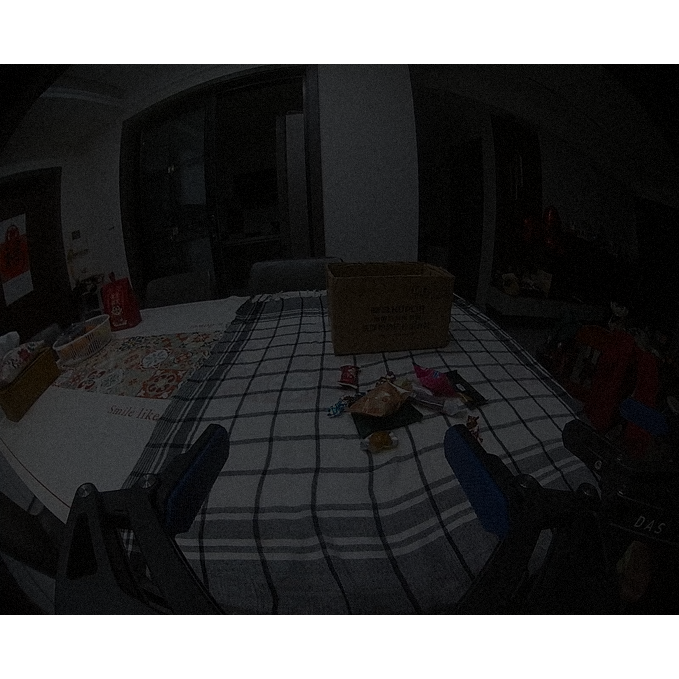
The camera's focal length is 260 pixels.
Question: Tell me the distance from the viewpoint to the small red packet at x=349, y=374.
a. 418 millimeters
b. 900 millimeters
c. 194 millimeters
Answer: a

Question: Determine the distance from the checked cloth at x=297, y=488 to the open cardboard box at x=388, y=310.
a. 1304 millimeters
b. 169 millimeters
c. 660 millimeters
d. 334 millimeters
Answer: d

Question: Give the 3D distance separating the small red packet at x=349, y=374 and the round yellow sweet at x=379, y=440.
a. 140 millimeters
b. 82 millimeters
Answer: a

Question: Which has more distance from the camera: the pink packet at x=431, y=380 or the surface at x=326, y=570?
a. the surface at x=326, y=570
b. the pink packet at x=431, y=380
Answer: b

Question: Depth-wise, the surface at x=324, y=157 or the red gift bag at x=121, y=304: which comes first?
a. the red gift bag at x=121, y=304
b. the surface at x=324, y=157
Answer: a

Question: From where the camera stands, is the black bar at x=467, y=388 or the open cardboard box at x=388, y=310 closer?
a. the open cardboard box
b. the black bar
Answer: b

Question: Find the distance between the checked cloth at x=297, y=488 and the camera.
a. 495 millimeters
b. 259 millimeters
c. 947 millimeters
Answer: b

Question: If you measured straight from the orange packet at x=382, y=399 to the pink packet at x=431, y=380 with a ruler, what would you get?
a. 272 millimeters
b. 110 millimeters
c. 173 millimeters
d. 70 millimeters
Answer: b

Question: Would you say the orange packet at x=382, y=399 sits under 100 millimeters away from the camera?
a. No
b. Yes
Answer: a

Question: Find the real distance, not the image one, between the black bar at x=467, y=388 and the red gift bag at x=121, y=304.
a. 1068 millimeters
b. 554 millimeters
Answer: a

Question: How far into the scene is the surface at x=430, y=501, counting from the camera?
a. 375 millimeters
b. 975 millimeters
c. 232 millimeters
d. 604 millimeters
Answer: c

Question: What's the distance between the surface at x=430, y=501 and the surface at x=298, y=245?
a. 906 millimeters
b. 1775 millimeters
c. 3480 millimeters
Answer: b

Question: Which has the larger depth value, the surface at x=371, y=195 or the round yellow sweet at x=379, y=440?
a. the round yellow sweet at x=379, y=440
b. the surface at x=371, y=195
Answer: b

